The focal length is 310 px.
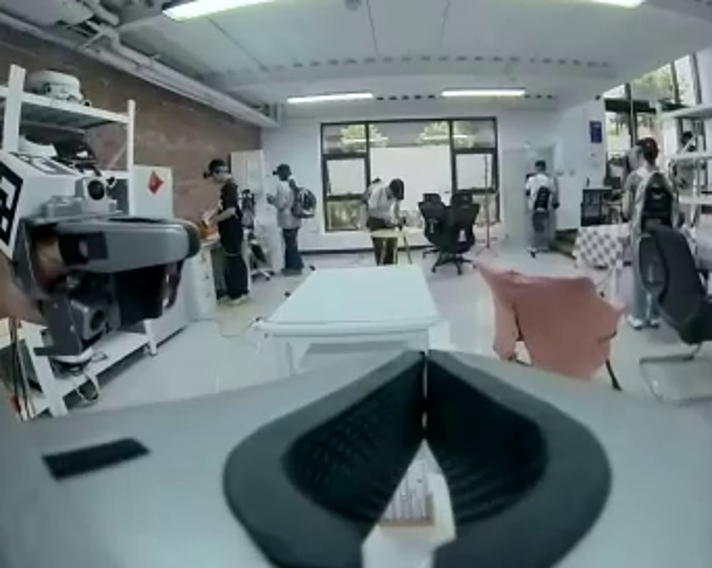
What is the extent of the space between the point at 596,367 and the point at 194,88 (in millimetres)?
3932

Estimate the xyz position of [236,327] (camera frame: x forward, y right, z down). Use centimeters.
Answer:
(277.5, -102.1, 39.3)

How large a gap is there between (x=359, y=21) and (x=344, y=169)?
89.46 inches

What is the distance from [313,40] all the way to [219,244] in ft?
7.55

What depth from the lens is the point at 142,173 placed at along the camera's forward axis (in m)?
2.09

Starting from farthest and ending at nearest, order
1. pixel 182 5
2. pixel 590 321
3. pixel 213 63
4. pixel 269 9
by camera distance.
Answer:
pixel 213 63 > pixel 269 9 > pixel 182 5 > pixel 590 321

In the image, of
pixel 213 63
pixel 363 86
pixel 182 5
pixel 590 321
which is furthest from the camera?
pixel 363 86

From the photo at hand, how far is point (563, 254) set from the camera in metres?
3.75

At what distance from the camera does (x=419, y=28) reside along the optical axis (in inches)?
86.52

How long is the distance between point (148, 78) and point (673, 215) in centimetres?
428.5

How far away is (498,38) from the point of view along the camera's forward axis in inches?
88.23

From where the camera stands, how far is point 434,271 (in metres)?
4.06

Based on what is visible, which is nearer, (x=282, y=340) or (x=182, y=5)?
(x=282, y=340)

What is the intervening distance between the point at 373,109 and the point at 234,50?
6.684 ft

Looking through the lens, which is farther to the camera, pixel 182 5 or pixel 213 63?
pixel 213 63

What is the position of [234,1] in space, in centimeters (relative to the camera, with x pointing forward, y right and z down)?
(133.8, -81.3, -154.1)

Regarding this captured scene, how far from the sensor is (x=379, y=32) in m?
2.32

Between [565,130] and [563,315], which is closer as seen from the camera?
[563,315]

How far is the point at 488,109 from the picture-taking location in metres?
3.66

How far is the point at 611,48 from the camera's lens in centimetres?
203.4

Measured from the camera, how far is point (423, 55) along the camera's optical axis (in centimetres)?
277.2

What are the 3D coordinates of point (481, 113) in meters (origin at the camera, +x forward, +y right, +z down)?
(3.715, 1.740, -2.383)

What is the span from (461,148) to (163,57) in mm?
3877
